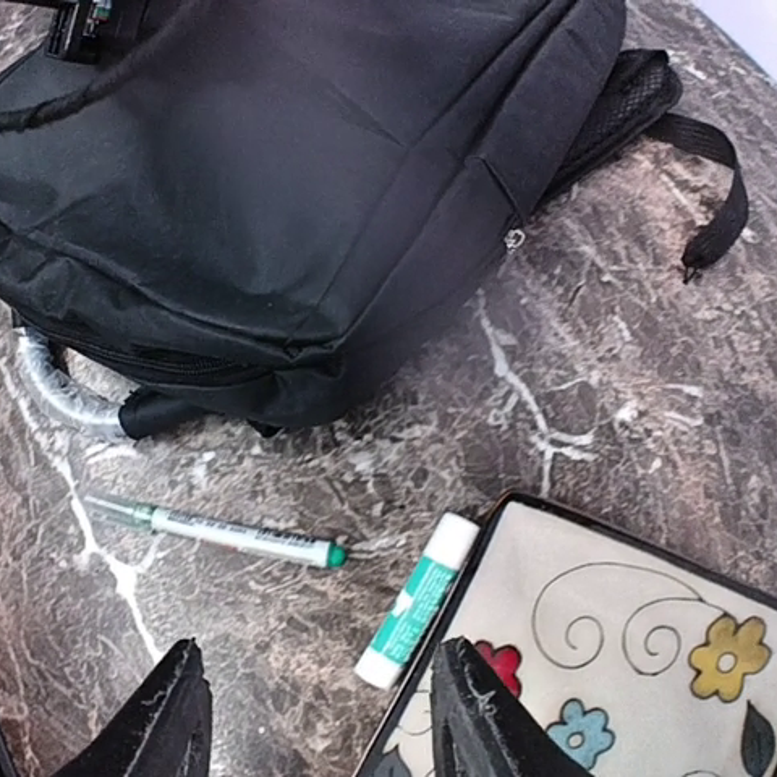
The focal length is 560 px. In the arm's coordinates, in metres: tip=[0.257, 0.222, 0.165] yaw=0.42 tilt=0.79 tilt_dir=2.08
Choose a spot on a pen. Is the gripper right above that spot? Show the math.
Pen: pixel (230, 534)
Going straight down, the gripper lands at: (355, 615)
Gap right in the picture ≈ -0.056 m
Gap up in the picture ≈ 0.037 m
Picture right, in the arm's axes = (cos(yaw), sin(yaw)) = (cos(0.42), sin(0.42)) = (0.913, 0.408)
Picture up, in the arm's axes = (-sin(yaw), cos(yaw)) = (-0.408, 0.913)
Move = gap right × picture right + gap up × picture up = -0.056 × (0.913, 0.408) + 0.037 × (-0.408, 0.913) = (-0.066, 0.011) m
New position = tip + move = (0.257, 0.222) + (-0.066, 0.011) = (0.191, 0.233) m
Distance to move = √((-0.066)² + 0.011²) = 0.067 m
Lined up (within 0.02 m)? 0.067 ≥ 0.02, so no
